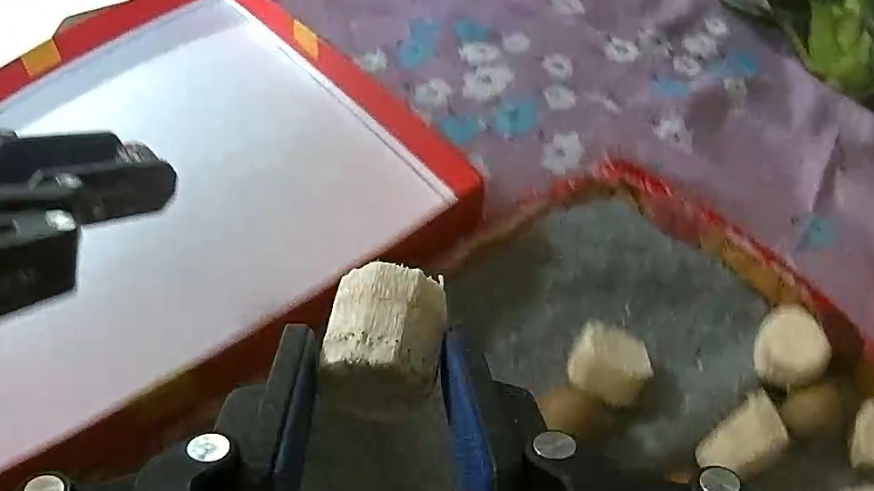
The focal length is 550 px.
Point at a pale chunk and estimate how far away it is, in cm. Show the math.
Pixel: (384, 330)
Edges: (371, 414), (394, 264)
Size in pixels = sqrt((394 - 371)^2 + (414 - 264)^2) = 152 px
Real size ≈ 3.4 cm
Depth = focal length * real size / size in pixels = 550 * 3.4 / 152 = 12.3 cm
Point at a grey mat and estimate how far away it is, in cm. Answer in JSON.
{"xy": [677, 284], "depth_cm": 18.1}
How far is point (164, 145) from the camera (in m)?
0.260
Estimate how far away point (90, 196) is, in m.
0.145
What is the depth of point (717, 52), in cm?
28.3
